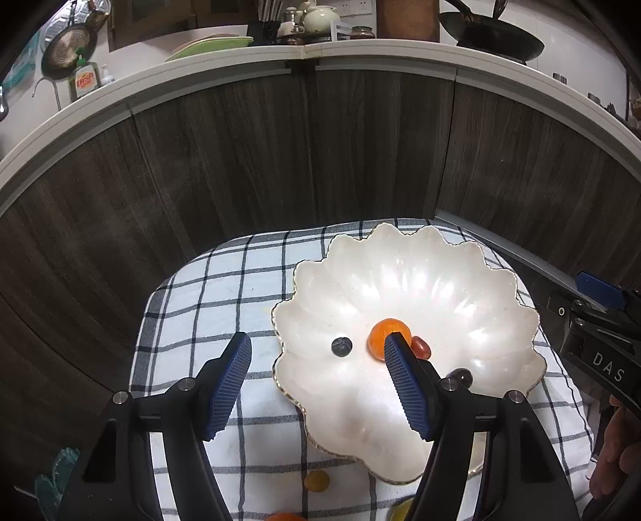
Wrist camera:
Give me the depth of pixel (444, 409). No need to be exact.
Pixel (444, 409) sits about 6 centimeters away.
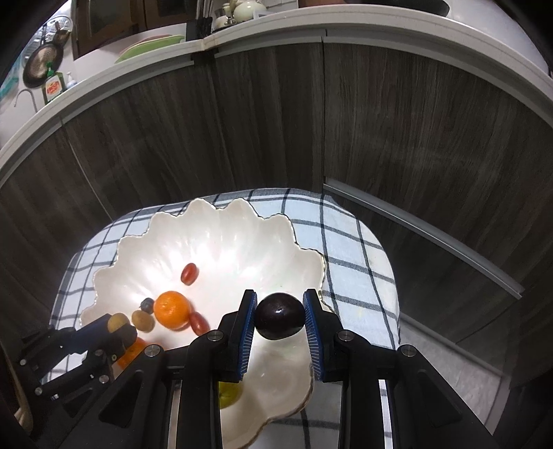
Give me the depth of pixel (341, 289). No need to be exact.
Pixel (341, 289) sits about 24 centimeters away.
